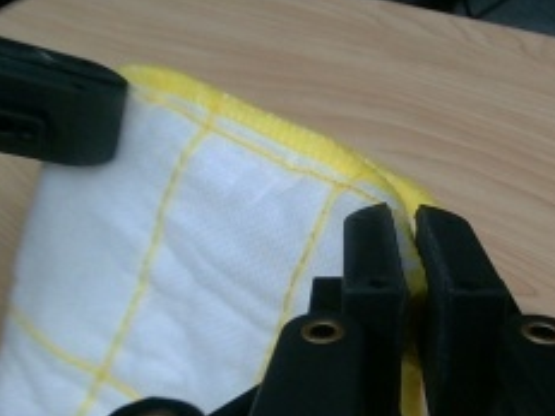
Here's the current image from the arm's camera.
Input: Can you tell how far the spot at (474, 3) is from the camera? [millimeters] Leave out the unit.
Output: 1550
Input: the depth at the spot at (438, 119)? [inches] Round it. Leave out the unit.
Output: 11
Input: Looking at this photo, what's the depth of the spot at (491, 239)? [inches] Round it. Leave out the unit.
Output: 9
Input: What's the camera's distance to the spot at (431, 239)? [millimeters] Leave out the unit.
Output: 86
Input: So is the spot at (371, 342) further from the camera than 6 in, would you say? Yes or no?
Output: no
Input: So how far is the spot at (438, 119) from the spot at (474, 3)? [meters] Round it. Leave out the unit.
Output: 1.48
